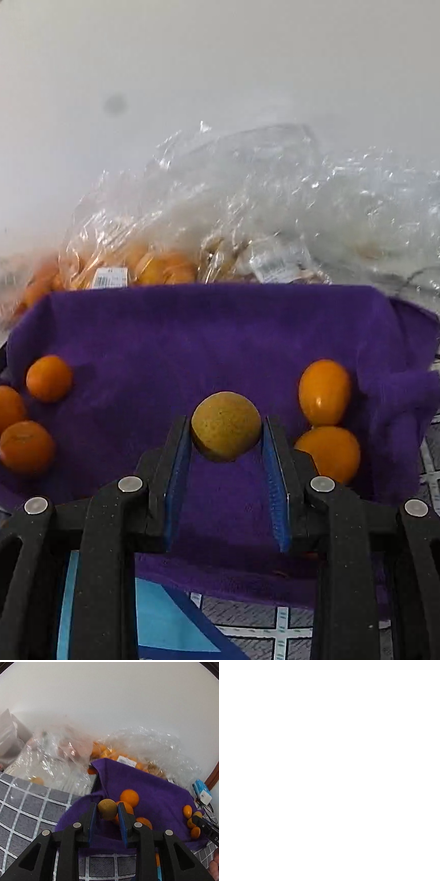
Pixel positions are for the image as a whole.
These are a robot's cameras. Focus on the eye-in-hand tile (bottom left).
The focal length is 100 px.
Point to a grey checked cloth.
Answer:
(16,805)

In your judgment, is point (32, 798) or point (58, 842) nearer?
point (58, 842)

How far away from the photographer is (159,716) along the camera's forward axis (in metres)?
0.319

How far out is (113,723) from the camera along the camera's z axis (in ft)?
1.126

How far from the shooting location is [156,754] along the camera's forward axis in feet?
1.177

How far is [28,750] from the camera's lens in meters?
0.174

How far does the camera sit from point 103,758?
0.882 feet

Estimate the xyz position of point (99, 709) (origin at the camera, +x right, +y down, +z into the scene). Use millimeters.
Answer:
(-34, -216, 315)

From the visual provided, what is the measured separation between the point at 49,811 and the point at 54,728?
0.203 m

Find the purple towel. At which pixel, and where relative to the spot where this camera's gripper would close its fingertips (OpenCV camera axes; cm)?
[156, 797], offset (13.4, 2.6, 13.6)

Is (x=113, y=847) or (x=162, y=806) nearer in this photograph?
(x=113, y=847)

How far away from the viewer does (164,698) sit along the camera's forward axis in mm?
273

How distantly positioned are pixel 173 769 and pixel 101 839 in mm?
369

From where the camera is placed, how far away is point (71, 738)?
0.808 feet

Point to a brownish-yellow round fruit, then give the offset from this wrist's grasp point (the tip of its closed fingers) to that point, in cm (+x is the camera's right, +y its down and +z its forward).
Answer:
(107, 809), offset (0.0, -0.1, -1.8)

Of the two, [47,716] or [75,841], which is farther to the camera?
[47,716]

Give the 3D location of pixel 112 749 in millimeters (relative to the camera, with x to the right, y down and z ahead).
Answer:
(9, -71, 323)

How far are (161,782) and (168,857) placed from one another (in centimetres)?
27.9

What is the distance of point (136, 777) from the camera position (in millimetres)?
279

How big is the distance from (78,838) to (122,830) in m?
0.037
